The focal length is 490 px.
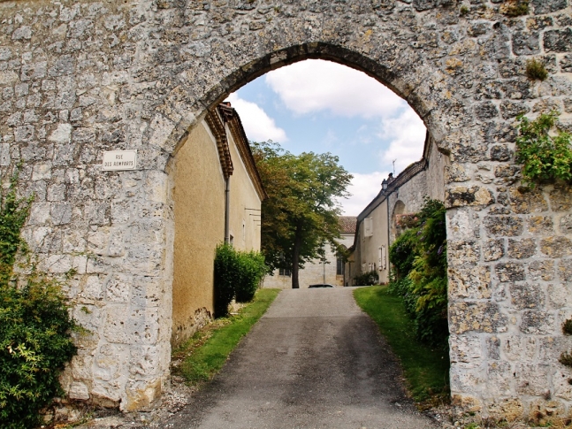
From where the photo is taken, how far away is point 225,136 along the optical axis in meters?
11.3

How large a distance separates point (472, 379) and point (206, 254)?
6.67 meters

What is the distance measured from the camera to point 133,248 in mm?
5064

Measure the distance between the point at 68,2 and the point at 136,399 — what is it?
445cm

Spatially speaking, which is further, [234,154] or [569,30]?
[234,154]

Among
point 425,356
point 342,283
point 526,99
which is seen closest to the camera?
point 526,99

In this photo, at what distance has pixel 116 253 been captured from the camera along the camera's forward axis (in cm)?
509

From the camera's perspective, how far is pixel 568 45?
472 centimetres

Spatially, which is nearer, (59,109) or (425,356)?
(59,109)

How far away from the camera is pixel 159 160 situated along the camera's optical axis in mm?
5163

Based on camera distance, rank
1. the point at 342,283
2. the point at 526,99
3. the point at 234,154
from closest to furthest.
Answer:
the point at 526,99 < the point at 234,154 < the point at 342,283

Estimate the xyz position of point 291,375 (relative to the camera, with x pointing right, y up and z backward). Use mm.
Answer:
(69, -2116, -6418)

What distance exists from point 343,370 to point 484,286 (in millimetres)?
2753

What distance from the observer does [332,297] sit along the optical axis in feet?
47.3

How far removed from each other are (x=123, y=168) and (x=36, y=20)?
212cm

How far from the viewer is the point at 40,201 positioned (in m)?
5.31

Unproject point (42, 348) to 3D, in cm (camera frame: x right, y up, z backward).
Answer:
(-233, -128, -466)

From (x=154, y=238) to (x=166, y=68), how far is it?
1.84m

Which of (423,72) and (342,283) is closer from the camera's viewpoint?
(423,72)

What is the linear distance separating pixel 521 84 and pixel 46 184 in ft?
16.5

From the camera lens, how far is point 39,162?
17.6 feet

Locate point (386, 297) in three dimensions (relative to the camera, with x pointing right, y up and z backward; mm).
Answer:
(2634, -2173, -12775)

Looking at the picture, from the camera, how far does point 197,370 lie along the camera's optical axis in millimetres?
6407
